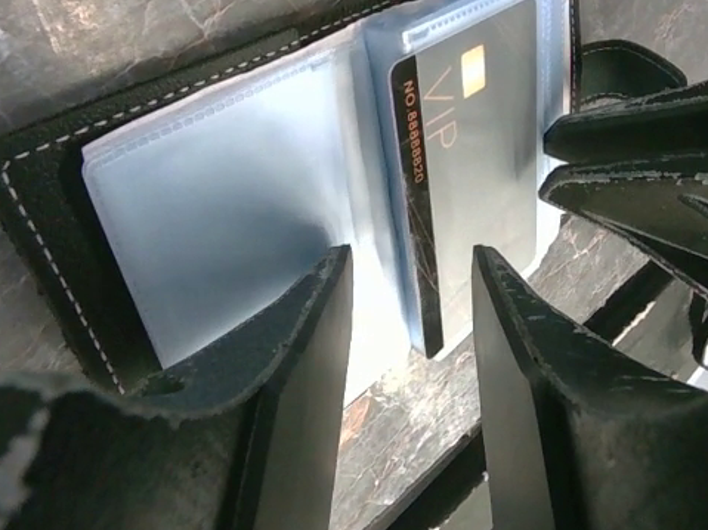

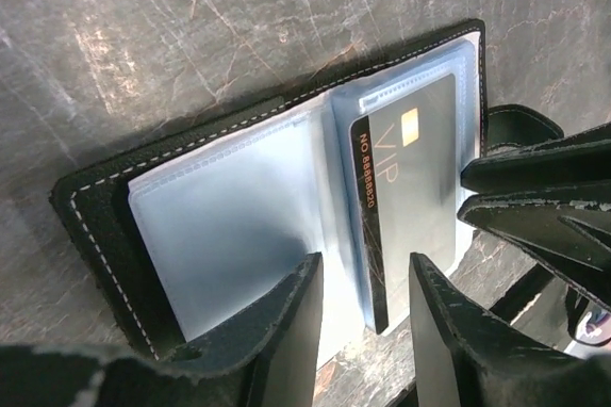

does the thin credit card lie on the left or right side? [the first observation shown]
right
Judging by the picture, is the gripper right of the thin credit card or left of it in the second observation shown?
left
